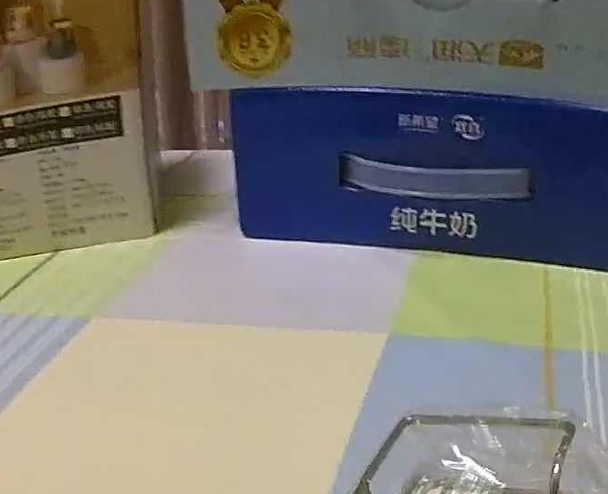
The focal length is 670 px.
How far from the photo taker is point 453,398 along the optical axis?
9.97 inches

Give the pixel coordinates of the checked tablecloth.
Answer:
(182, 424)

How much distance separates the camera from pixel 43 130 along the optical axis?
0.382m

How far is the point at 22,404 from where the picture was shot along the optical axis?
0.268 meters

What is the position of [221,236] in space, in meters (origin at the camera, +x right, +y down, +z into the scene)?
(-0.049, -0.007, 0.414)

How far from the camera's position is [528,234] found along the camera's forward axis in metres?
0.357

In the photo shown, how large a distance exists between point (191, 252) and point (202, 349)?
107mm

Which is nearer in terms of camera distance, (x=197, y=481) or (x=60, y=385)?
(x=197, y=481)

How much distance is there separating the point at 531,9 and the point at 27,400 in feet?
0.960

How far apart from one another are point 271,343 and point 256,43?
0.164m

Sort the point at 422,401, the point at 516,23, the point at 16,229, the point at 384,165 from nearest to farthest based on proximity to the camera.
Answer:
the point at 422,401, the point at 516,23, the point at 384,165, the point at 16,229

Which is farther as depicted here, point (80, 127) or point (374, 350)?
point (80, 127)

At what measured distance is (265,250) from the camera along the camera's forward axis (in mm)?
391

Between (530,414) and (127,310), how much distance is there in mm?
200

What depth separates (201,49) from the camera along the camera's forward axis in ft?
1.207

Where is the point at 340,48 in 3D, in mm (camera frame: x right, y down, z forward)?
(16, -104, 349)

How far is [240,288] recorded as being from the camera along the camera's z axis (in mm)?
348

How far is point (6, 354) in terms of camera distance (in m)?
0.306
